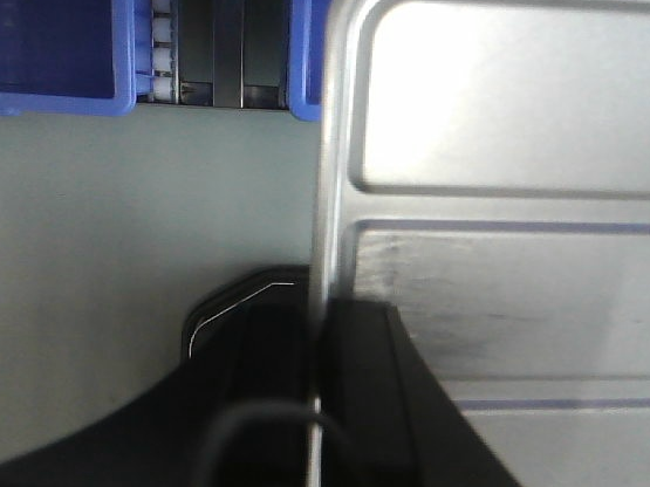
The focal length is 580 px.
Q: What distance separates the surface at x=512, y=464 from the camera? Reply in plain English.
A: The depth is 15.4 centimetres.
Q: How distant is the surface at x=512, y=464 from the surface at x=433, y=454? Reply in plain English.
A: I get 9.3 centimetres.
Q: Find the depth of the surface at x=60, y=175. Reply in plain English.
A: I'd estimate 90.6 centimetres.
